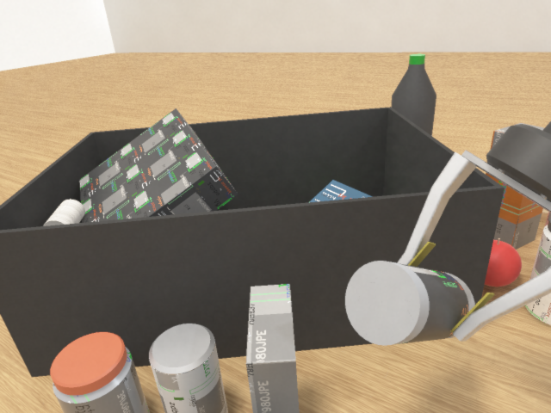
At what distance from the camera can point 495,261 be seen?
1.949 feet

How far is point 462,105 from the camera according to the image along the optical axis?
161.9 cm

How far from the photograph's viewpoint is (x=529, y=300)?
286 mm

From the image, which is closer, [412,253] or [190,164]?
[412,253]

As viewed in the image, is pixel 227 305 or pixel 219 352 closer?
pixel 227 305

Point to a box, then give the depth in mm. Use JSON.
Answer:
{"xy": [271, 351], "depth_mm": 315}

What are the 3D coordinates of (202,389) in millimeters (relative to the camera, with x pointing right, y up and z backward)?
(-72, -181, -395)

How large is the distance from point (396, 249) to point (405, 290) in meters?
0.21

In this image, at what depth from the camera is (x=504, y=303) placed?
29.5 centimetres

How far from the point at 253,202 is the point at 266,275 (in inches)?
15.92

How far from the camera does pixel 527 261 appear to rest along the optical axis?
68.1cm

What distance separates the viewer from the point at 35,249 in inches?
17.53

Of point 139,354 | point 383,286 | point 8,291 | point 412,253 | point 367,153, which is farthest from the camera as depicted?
point 367,153

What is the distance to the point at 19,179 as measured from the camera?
121.0 cm

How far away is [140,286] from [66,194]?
28.0 cm

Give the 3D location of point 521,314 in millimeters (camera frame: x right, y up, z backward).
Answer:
(353, -155, -572)

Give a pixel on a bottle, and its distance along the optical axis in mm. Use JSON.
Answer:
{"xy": [405, 303], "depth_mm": 273}

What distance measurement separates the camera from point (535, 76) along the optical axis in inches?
79.91

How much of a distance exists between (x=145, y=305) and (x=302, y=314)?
19.7 cm

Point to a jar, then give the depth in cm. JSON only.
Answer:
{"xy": [97, 377], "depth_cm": 37.4}
